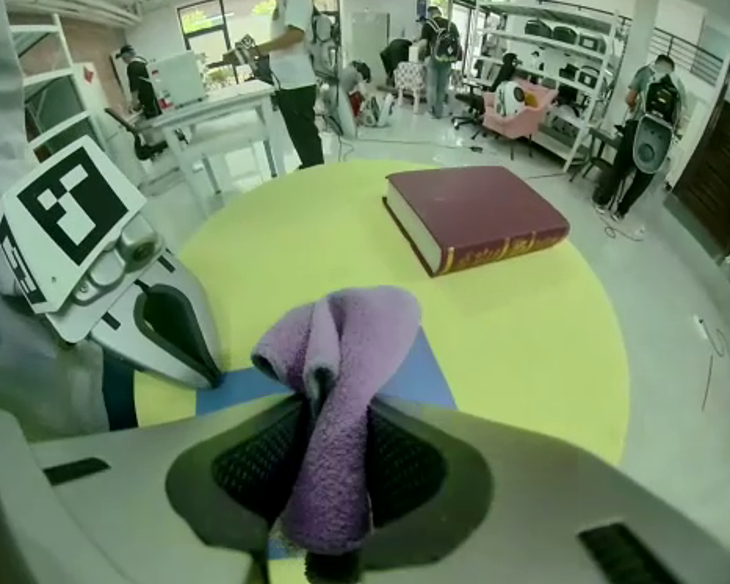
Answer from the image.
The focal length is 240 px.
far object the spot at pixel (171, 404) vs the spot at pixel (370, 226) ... The spot at pixel (370, 226).
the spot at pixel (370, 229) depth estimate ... 12in.
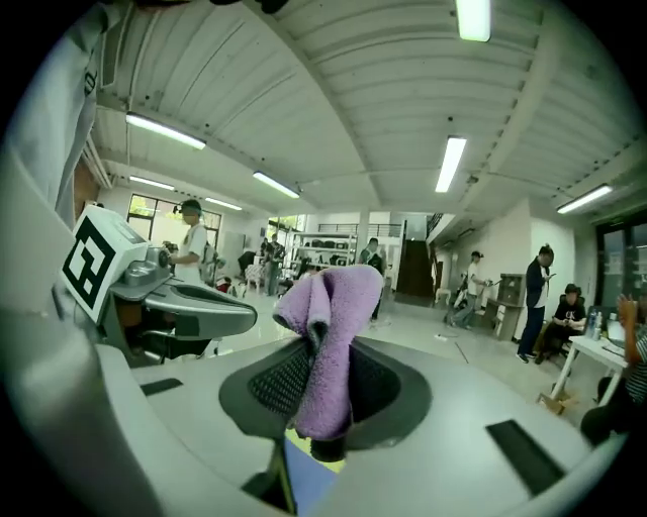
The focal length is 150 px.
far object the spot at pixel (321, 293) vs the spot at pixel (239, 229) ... The spot at pixel (239, 229).
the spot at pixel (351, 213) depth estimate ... 184in.
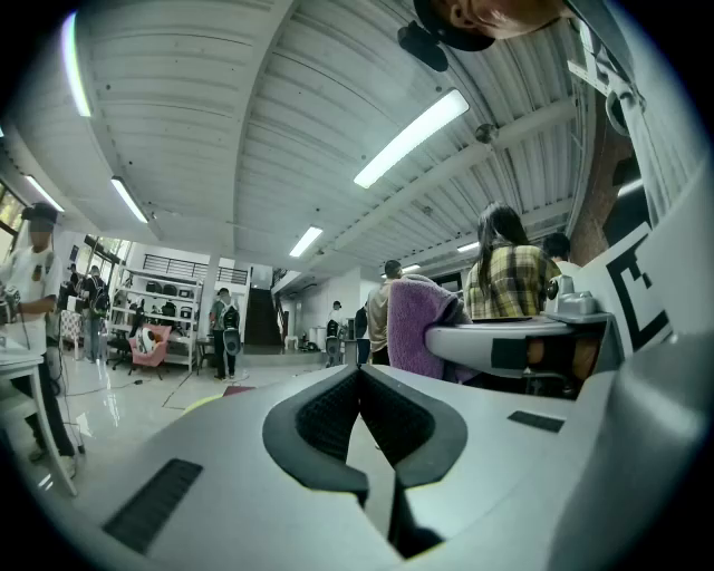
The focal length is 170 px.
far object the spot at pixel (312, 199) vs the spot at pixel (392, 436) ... The spot at pixel (312, 199).
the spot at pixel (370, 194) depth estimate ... 101in.
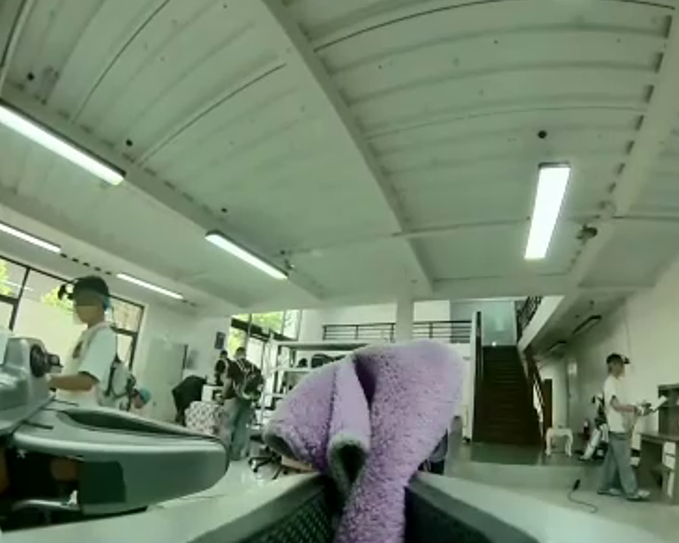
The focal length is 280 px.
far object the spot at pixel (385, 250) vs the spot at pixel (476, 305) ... The spot at pixel (476, 305).
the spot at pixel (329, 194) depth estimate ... 119in.
